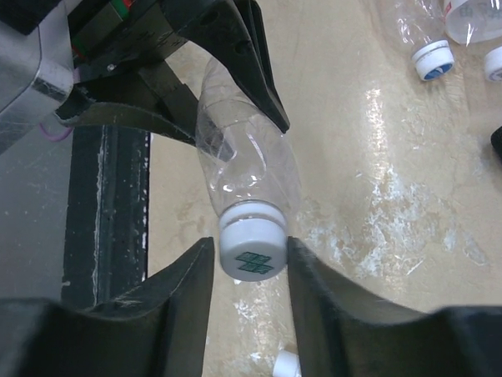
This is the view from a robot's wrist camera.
Input: would 10 cm of forward travel leave the gripper short of the white cap seen at (434, 60)
(yes/no)
Output: Yes
Input: How far does the white cap seen at (434, 60) sit to either side of the jaws?
Output: Right 16.5 cm
Input: Hey, is the hand aimed at the bottle seen at (247, 158) to within about 3 cm? (yes/no)
Output: Yes
Input: Along the viewing direction, how far away is the bottle seen at (247, 158)?
Output: 15.8 cm
